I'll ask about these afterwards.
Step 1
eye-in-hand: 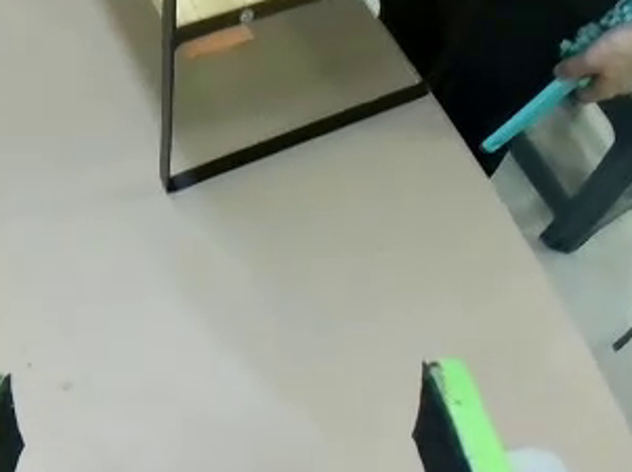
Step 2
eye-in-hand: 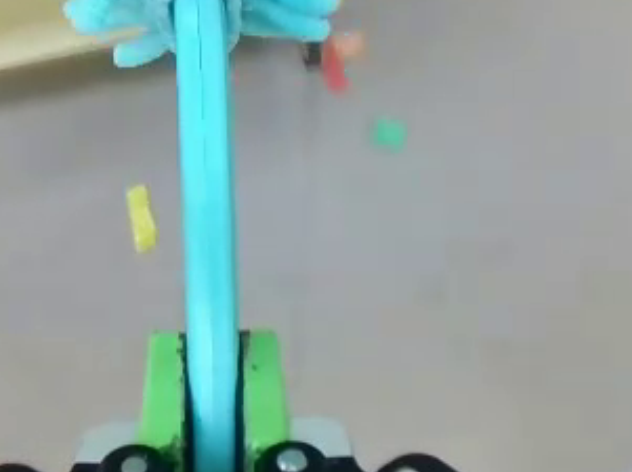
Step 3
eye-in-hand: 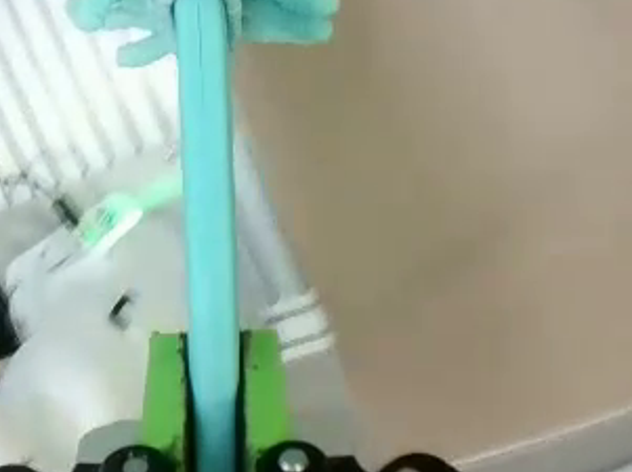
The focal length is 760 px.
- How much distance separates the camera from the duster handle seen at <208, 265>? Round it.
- Approximately 5 inches
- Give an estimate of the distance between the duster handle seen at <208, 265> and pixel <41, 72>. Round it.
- Approximately 23 inches
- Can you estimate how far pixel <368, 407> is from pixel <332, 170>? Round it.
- Approximately 7 inches
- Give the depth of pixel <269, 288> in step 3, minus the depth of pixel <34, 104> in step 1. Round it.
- 8 inches
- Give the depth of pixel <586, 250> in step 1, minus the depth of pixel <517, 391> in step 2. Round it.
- 35 inches
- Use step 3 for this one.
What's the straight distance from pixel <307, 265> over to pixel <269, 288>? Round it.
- Approximately 6 inches
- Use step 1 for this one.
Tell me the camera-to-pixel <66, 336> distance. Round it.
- Approximately 17 inches
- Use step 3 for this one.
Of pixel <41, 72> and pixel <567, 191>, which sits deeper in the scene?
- Pixel <41, 72>
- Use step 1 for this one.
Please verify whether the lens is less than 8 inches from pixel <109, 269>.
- No
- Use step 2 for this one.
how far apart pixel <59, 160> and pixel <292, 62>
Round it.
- Approximately 8 inches
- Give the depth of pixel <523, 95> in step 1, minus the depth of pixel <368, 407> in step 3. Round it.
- 8 inches
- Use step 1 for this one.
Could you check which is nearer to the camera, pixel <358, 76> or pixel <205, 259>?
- Pixel <205, 259>
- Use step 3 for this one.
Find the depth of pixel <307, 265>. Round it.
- Approximately 21 inches
